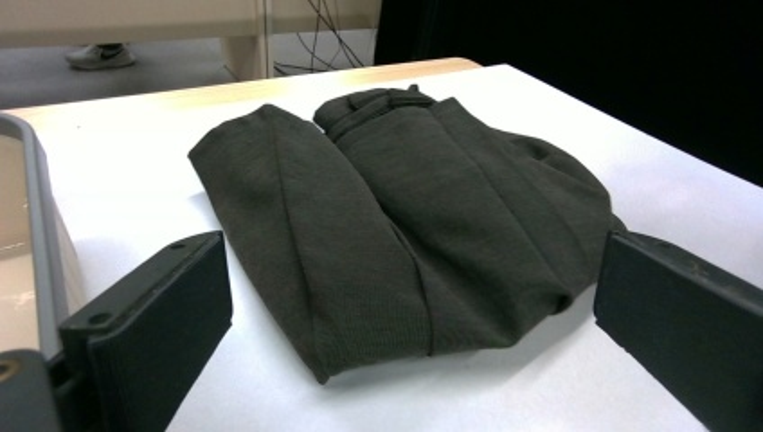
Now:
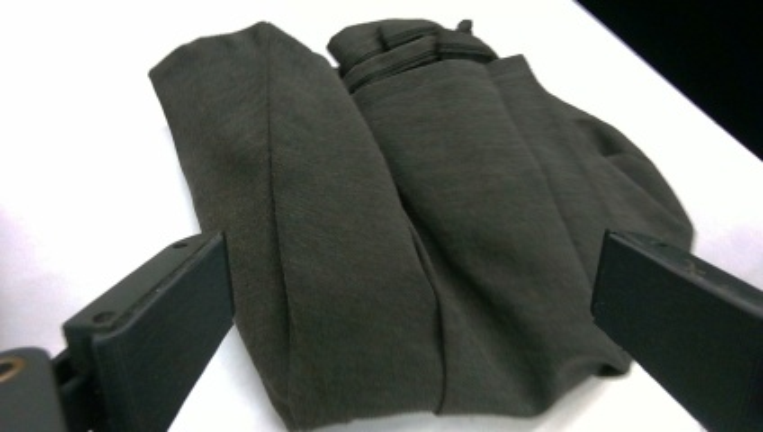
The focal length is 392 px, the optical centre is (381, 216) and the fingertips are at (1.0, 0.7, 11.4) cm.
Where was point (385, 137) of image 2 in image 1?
[362, 166]
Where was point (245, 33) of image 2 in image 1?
[255, 113]
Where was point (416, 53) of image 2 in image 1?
[376, 108]
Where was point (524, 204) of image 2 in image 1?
[469, 190]
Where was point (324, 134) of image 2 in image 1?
[318, 168]
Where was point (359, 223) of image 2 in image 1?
[350, 220]
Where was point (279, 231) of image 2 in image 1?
[294, 232]
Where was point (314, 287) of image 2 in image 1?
[323, 265]
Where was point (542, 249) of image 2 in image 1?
[487, 218]
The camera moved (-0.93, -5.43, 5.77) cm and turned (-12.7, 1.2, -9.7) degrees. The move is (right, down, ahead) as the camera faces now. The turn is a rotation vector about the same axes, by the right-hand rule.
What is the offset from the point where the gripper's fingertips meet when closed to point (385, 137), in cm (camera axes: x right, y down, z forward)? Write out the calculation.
In image 1: (362, 166)
Lens distortion: small
With the camera's turn undone = (362, 166) rotated by (12.7, -1.2, 9.7) degrees = (369, 70)
Shift in y = 70 - 137 = -67 px
Pixels from centre = 70 - 216 = -146 px
Depth = (focal length × move down - pixels from centre × move ahead) / shift = (392 × (-5.43) - (-146) × 5.77) / (-67) = (-2128.56 - (-842.42)) / (-67) = -1286.14 / (-67) = 19.2 cm
Right of the camera = (x - centre x) × depth / focal length = (385 - 381) × 19.2 / 392 = 0.2 cm
Down from the camera = (y - centre y) × depth / focal length = (137 - 216) × 19.2 / 392 = -3.9 cm
Offset = (right, down, depth) - fingertips = (0.2, -3.9, 19.2) - (1.0, 0.7, 11.4) = (-0.8, -4.6, 7.8) cm
Between the fingers? no
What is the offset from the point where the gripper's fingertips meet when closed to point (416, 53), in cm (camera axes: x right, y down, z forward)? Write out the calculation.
In image 1: (376, 108)
Lens distortion: small
With the camera's turn undone = (376, 108) rotated by (12.7, -1.2, 9.7) degrees = (395, 7)
Shift in y = 7 - 53 = -46 px
Pixels from centre = 7 - 216 = -209 px
Depth = (focal length × move down - pixels from centre × move ahead) / shift = (392 × (-5.43) - (-209) × 5.77) / (-46) = (-2128.56 - (-1205.93)) / (-46) = -922.63 / (-46) = 20.1 cm
Right of the camera = (x - centre x) × depth / focal length = (416 - 381) × 20.1 / 392 = 1.8 cm
Down from the camera = (y - centre y) × depth / focal length = (53 - 216) × 20.1 / 392 = -8.4 cm
Offset = (right, down, depth) - fingertips = (1.8, -8.4, 20.1) - (1.0, 0.7, 11.4) = (0.8, -9.1, 8.7) cm
Between the fingers? no
